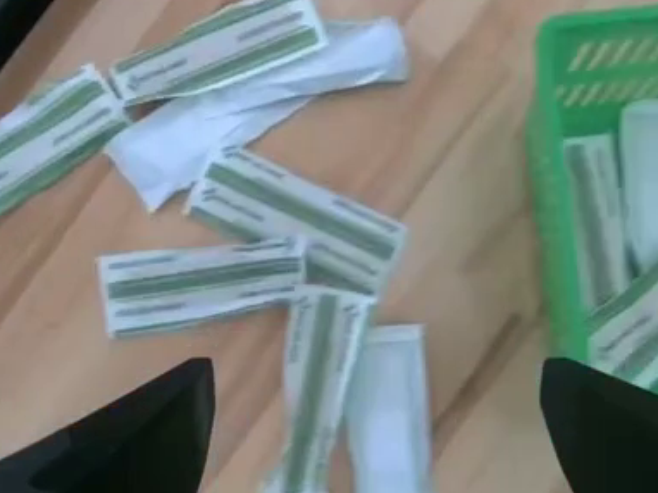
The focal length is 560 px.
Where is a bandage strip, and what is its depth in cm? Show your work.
Position in the image: (254, 200)
Edge pixels: (200, 179), (391, 269)
Size in the image = √((391 − 200)² + (269 − 179)²) = 211 px
Real size ≈ 8.7 cm
Depth = focal length × real size ÷ size in the image = 560 × 8.7 ÷ 211 = 23.1 cm
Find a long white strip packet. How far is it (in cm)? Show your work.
Position in the image: (59, 128)
Edge pixels: (5, 118), (48, 184)
Size in the image = √((48 − 5)² + (184 − 118)²) = 79 px
Real size ≈ 3.4 cm
Depth = focal length × real size ÷ size in the image = 560 × 3.4 ÷ 79 = 24.1 cm
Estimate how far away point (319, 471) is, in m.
0.225
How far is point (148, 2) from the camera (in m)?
0.232
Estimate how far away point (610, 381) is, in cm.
9.1
